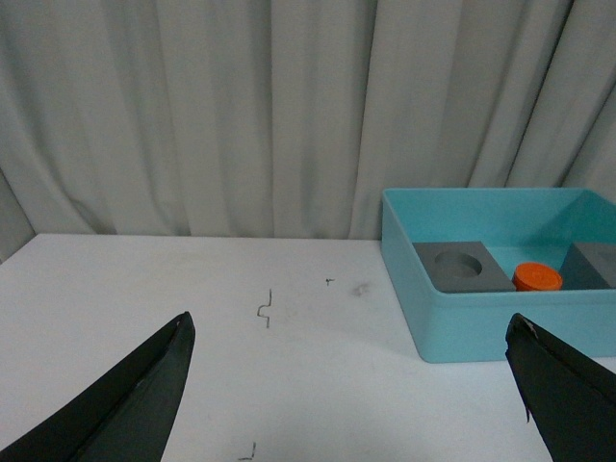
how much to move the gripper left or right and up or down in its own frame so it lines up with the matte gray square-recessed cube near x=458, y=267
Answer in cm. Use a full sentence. The in-plane displacement from the gripper axis to the matte gray square-recessed cube near x=458, y=267 amounts to 16.2 cm right and 17.7 cm down.
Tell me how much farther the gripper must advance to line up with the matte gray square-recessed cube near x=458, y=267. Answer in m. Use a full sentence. Depth-wise, along the approach, the matte gray square-recessed cube near x=458, y=267 lies in front of the fingers by 0.281 m.
